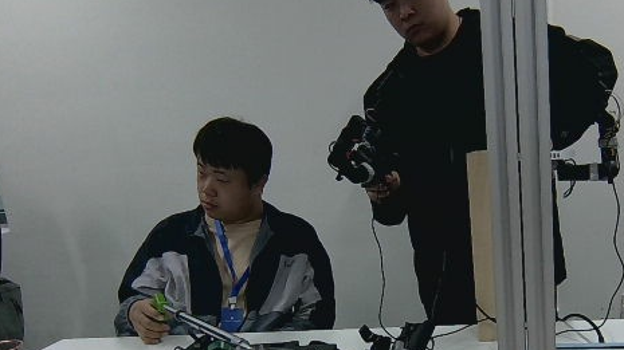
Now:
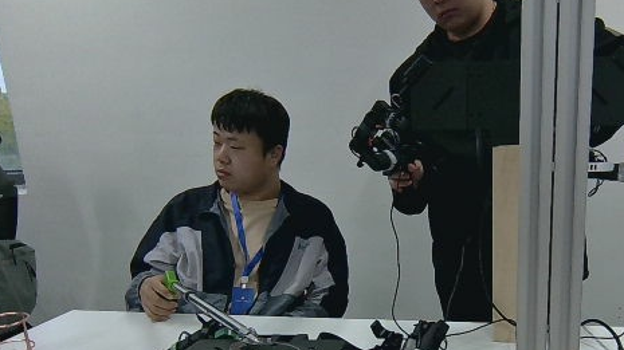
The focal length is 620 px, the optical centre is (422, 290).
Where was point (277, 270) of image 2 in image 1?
[264, 288]
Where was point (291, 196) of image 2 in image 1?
[275, 216]
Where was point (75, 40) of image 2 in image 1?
[52, 78]
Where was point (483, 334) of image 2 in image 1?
[469, 334]
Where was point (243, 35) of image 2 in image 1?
[218, 64]
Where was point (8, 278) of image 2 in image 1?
out of view
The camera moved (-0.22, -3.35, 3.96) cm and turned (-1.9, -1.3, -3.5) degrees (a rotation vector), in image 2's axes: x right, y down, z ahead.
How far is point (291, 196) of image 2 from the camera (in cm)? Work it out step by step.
In image 1: (275, 216)
Lens distortion: small
Without the rotation = (275, 216) rotated by (1.9, 1.3, 3.5) degrees = (295, 187)
Parallax in y = 187 - 196 = -9 px, too small to triangulate
Depth by eye ≈ 179.4 cm
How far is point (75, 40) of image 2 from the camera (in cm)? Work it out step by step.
In image 1: (52, 78)
Lens distortion: small
Without the rotation = (52, 78) rotated by (1.9, 1.3, 3.5) degrees = (81, 36)
Parallax in x = 81 - 75 = 6 px, too small to triangulate
Depth by eye ≈ 261.9 cm
